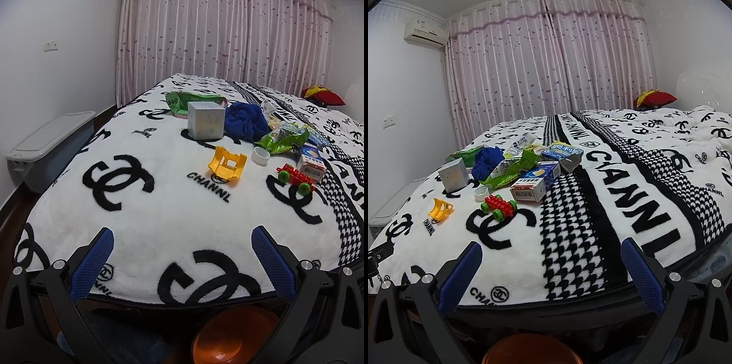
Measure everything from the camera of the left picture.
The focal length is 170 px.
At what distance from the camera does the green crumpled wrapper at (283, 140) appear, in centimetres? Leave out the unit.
29.6

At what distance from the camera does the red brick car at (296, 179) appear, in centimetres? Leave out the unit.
23.1

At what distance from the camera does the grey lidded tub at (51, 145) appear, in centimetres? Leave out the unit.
73.6

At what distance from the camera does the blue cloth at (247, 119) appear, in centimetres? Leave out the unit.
32.3

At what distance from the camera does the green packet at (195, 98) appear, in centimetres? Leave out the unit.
42.2

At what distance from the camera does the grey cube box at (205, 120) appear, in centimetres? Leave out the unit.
30.2

